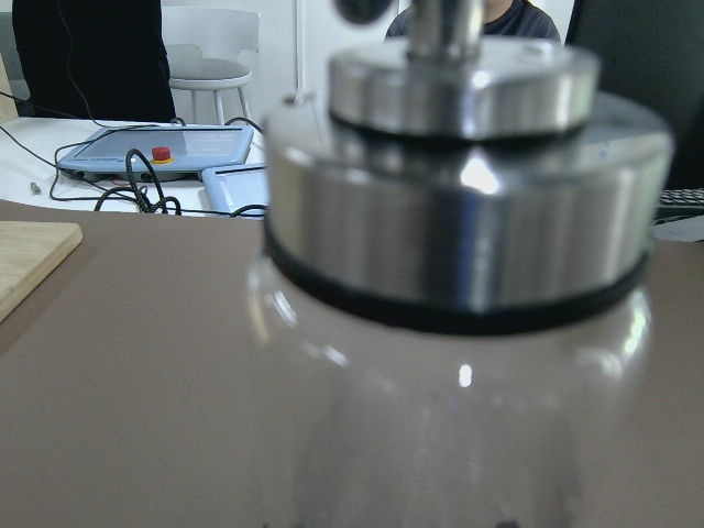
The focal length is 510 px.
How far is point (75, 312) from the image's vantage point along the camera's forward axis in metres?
0.348

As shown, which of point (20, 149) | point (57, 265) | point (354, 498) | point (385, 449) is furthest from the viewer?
point (20, 149)

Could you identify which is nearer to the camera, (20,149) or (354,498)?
(354,498)

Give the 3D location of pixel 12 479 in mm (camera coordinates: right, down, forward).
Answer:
(-159, 101, 236)

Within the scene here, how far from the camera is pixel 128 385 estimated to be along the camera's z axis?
29.1 centimetres

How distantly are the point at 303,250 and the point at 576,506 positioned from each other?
23.7 centimetres

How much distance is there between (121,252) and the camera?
42.1 centimetres

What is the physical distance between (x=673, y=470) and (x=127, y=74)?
1496 mm

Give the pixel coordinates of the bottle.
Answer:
[462, 275]

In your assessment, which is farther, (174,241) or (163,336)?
(174,241)

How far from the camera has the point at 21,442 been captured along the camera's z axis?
0.833ft

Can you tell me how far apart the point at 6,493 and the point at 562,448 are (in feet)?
0.875

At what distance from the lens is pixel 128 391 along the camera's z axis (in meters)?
0.288

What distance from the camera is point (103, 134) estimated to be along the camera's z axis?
3.131 feet

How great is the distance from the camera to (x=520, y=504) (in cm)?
23.2

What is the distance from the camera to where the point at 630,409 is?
0.288 meters

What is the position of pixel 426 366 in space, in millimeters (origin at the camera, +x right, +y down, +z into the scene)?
(43, 62, 300)

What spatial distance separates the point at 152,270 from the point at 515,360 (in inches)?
10.90
